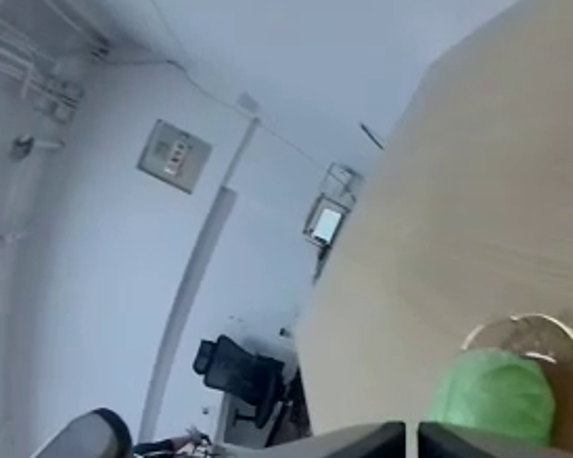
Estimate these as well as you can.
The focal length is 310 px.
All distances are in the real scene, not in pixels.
### Calculate the distance from the point at 433,218 to the point at 134,356.
3.76 m

### Calculate the distance from the point at 427,398 to the point at 270,404.
2.94 m

### Calculate the distance from the point at 390,402 to the point at 316,254.
3.08 m

### Nearer to camera: the point at 427,398, or the point at 390,402?
the point at 427,398

### Which sits closer to the camera, the point at 270,404 or the point at 433,218, in this frame?
the point at 433,218

### Tell me the distance from the viewpoint to the point at 143,126.
3.13 m

### The point at 134,356 is how far from the camera?
3.37 m

### How far does the camera sit from the point at 316,254?
3.38 m

